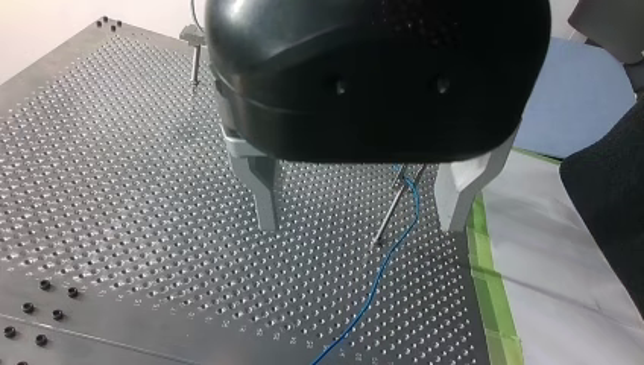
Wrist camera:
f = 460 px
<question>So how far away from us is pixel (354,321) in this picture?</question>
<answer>58.0cm</answer>
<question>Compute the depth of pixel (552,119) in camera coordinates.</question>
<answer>115.7cm</answer>
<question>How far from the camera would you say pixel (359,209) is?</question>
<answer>75.0cm</answer>
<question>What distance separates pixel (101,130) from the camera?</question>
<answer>72.1cm</answer>
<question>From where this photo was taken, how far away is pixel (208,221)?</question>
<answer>64.0cm</answer>
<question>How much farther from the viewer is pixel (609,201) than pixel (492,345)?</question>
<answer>34.0cm</answer>
